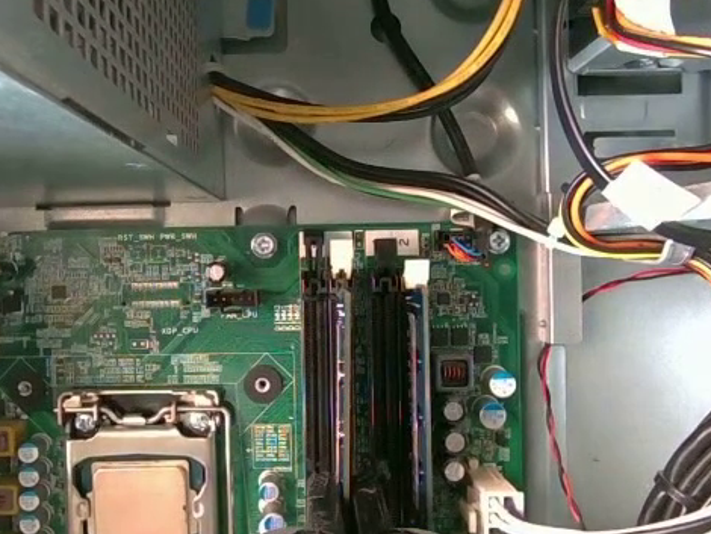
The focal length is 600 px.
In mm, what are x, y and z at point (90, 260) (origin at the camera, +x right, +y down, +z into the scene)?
(-83, -2, 182)

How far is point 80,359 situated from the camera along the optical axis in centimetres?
18.1

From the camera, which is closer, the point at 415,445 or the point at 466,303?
the point at 415,445

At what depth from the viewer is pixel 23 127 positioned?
0.267 feet

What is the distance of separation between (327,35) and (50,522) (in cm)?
17.8

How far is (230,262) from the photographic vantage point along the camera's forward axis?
0.606 feet

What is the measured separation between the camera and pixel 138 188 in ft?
0.506

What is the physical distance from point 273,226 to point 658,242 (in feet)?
0.355

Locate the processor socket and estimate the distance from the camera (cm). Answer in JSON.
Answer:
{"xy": [138, 504], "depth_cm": 17.7}

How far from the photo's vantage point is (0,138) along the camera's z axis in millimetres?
88

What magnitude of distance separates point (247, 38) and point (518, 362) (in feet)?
0.442

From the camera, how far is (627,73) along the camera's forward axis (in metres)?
0.196

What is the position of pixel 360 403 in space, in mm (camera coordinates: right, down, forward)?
(1, 39, 172)

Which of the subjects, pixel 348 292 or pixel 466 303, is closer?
pixel 348 292

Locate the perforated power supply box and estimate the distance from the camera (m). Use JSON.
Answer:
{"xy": [83, 29], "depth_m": 0.076}

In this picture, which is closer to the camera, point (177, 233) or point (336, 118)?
point (336, 118)

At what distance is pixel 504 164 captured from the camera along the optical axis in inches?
7.89

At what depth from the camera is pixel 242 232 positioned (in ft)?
0.607

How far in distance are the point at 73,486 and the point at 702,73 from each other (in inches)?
9.30
